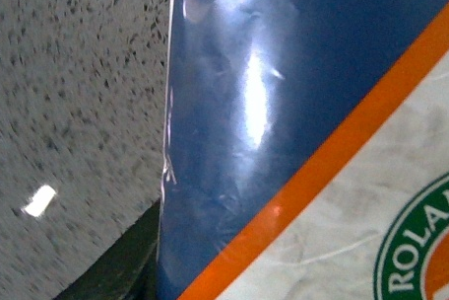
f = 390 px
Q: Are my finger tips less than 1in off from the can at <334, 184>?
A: no
